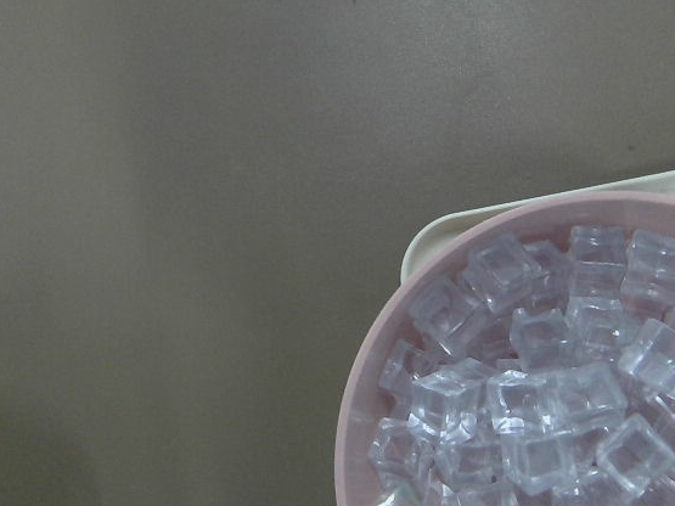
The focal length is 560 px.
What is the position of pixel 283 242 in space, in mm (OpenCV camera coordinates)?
(-31, -6, 322)

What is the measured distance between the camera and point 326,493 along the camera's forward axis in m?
0.308

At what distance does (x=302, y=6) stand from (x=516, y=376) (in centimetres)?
23.9

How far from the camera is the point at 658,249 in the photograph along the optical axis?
0.730ft

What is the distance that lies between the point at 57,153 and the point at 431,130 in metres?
0.227

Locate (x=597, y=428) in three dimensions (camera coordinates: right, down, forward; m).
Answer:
(0.107, 0.072, 0.230)

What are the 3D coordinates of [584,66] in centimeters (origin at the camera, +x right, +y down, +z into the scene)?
(13.6, -10.3, 30.4)

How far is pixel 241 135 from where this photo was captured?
0.331m

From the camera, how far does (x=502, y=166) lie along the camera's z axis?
307 mm

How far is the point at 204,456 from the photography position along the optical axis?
32.0 cm

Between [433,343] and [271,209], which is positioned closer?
[433,343]

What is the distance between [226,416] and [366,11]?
9.69 inches

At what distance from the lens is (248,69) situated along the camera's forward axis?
33.3 cm

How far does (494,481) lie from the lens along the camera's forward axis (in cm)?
23.8

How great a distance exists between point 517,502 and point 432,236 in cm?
13.4

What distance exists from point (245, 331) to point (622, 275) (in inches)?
7.73

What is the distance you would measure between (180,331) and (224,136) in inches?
4.59

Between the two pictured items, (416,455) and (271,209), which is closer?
(416,455)

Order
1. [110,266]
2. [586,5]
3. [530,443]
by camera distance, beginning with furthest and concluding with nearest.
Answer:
[110,266] → [586,5] → [530,443]

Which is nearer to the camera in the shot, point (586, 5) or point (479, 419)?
point (479, 419)

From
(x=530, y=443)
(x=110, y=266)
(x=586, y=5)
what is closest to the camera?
(x=530, y=443)

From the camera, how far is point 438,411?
0.222 m

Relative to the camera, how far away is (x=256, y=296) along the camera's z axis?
323 mm
